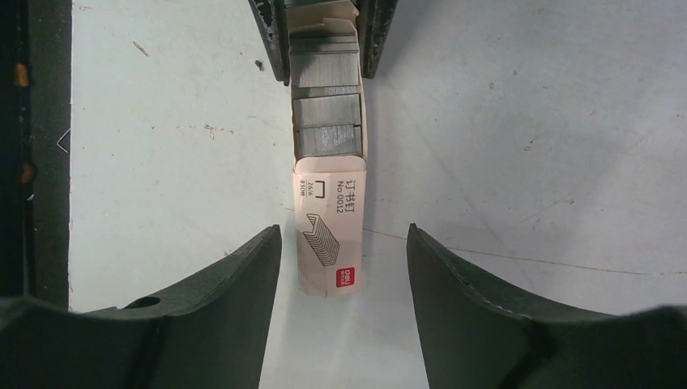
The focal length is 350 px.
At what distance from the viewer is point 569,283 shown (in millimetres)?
181

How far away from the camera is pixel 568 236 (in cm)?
17.2

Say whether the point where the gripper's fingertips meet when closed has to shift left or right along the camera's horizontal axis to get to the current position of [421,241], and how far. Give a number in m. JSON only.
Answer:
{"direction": "right", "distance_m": 0.028}

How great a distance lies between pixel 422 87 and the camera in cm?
14.6

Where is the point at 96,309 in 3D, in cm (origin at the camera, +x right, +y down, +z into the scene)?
(-12.6, 5.8, 17.4)

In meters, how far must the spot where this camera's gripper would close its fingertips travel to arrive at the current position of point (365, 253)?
0.026

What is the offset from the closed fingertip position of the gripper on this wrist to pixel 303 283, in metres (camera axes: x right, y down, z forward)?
(-0.017, 0.021, 0.001)

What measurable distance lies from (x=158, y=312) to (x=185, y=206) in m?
0.103

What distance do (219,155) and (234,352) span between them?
8.9cm

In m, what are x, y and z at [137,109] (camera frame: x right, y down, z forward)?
(-0.086, -0.035, 0.142)

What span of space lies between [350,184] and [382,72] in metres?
0.049

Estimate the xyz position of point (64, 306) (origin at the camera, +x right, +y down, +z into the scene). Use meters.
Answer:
(-0.152, 0.060, 0.186)

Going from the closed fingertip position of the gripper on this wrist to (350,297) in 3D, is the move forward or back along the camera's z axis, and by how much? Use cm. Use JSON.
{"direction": "forward", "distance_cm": 2.7}

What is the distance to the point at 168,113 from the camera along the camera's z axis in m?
0.144

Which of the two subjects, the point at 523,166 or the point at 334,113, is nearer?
the point at 334,113

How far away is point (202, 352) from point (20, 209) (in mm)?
162

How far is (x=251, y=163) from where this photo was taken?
152 mm

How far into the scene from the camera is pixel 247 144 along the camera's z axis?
149 millimetres

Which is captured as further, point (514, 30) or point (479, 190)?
point (479, 190)

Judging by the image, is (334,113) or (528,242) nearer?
(334,113)

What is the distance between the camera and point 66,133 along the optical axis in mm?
160

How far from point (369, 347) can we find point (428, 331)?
0.284 ft

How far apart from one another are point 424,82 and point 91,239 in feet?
0.541

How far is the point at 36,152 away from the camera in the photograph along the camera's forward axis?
0.530ft

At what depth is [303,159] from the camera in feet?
0.447
